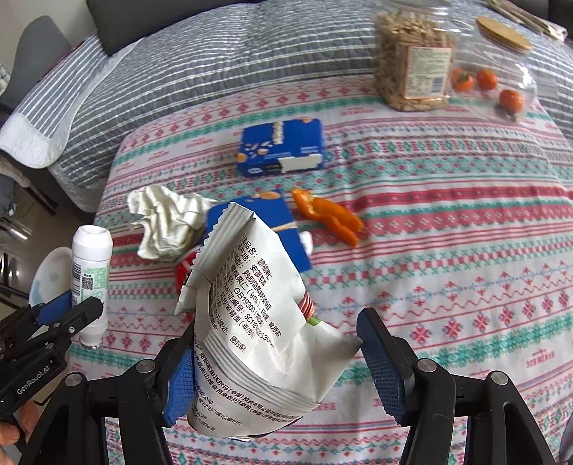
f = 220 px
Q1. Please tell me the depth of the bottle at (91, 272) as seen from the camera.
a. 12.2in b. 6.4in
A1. b.

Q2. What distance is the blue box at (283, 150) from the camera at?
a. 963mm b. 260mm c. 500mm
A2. b.

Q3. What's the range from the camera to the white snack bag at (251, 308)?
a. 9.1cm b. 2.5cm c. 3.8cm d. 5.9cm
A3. a.

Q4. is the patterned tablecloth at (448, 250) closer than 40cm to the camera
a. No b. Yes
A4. b.

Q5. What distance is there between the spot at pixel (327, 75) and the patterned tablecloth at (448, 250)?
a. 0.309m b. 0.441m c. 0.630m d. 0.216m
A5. a.

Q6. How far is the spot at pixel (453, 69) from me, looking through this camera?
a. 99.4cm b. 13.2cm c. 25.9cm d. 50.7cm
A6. c.

